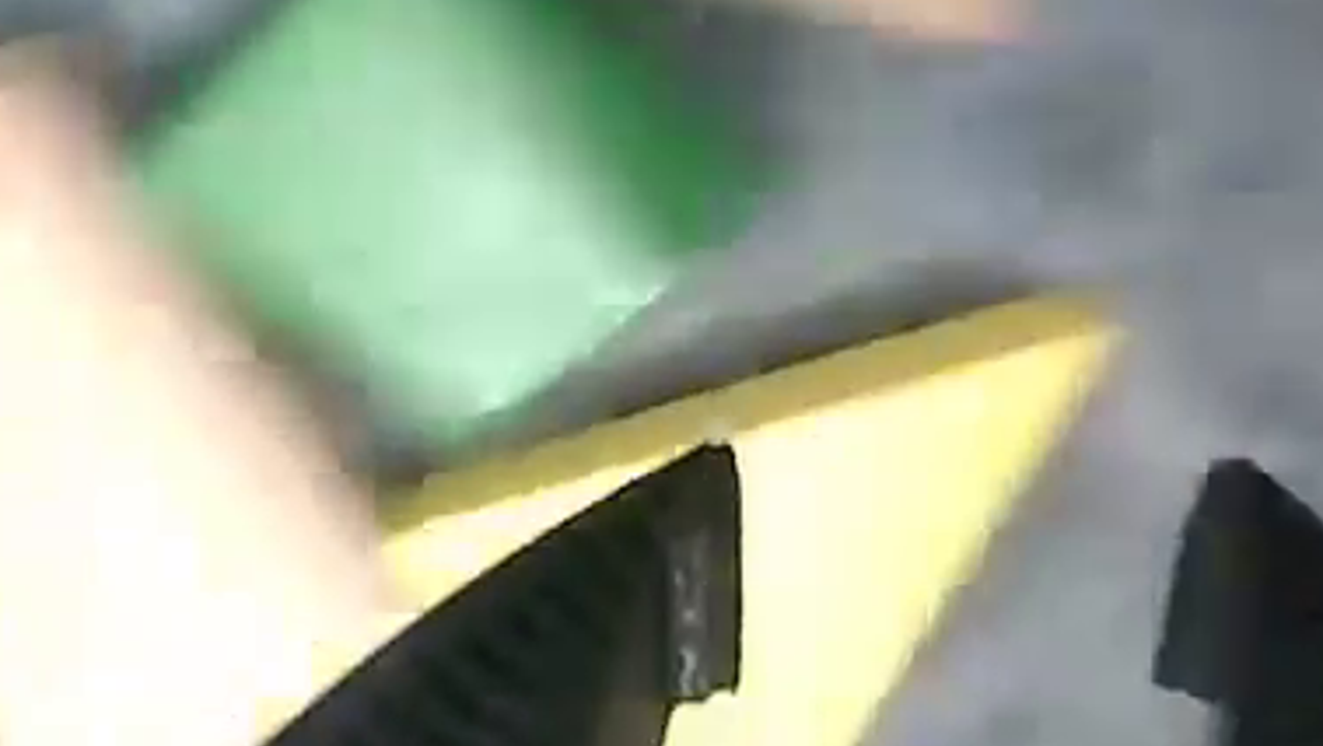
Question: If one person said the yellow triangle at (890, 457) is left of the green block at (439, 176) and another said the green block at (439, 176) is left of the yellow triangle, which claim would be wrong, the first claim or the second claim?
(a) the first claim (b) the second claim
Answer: a

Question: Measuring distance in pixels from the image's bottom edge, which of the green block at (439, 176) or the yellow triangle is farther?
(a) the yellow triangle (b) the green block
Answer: b

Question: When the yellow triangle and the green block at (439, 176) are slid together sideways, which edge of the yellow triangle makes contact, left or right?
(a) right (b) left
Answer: b

